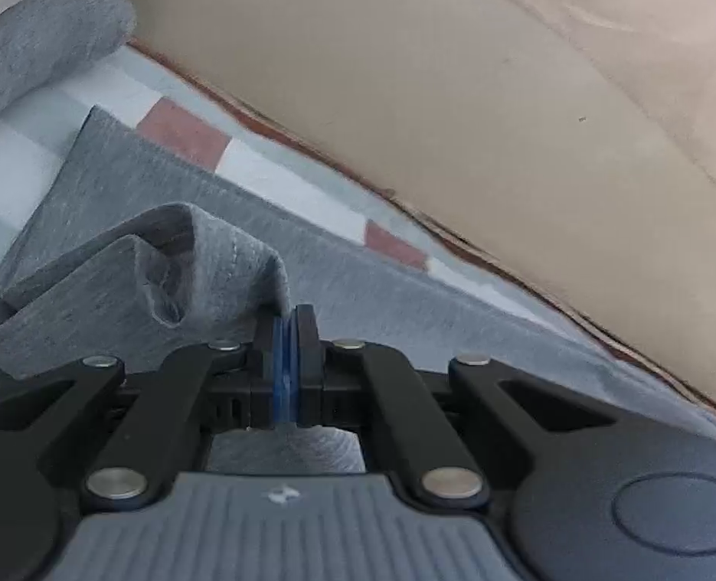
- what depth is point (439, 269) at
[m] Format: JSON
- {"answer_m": 0.518}
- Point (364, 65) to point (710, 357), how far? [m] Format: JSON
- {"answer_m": 0.613}
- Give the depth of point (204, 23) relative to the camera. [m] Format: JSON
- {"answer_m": 0.436}
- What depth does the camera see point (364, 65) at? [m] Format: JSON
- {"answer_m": 0.463}
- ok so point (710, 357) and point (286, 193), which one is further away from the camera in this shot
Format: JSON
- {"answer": "point (710, 357)"}
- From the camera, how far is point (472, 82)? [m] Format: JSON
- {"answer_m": 0.471}
